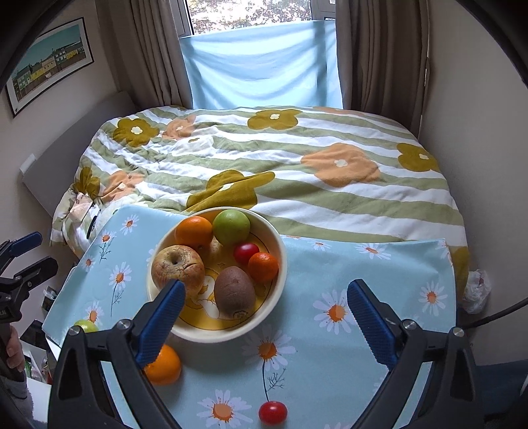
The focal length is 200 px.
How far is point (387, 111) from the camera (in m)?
0.957
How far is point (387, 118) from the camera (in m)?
0.922
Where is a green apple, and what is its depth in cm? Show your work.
Position in the image: (231, 225)
Edge pixels: (216, 239), (246, 216)
Apparent span = sqrt((246 - 216)^2 + (239 - 216)^2) = 38 px
Real span ≈ 5.2 cm
Depth = focal length * real span / apparent span = 200 * 5.2 / 38 = 27.4 cm
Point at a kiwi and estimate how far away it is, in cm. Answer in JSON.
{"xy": [235, 294], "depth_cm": 21.7}
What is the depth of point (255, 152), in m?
0.779
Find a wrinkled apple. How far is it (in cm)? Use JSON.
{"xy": [178, 267], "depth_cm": 21.9}
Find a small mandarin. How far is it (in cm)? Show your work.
Position in the image: (263, 267)
Edge pixels: (246, 265), (278, 270)
Apparent span = sqrt((278 - 246)^2 + (270 - 265)^2) = 32 px
Real span ≈ 3.9 cm
Depth = focal length * real span / apparent span = 200 * 3.9 / 32 = 24.4 cm
